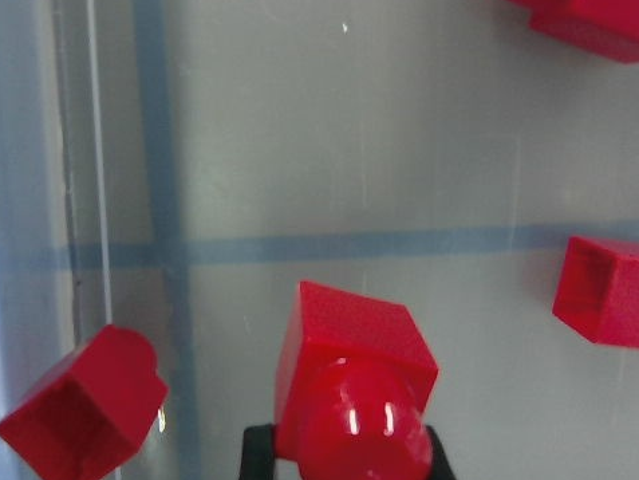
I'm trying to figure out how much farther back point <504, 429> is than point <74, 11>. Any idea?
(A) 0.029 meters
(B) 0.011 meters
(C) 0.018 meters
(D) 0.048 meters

(D)

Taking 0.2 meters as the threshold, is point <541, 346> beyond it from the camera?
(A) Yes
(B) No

(A)

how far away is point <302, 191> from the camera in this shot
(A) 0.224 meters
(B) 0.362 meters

(A)

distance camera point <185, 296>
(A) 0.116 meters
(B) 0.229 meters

(B)

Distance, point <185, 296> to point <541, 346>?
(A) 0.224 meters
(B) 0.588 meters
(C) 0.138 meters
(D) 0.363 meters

(C)

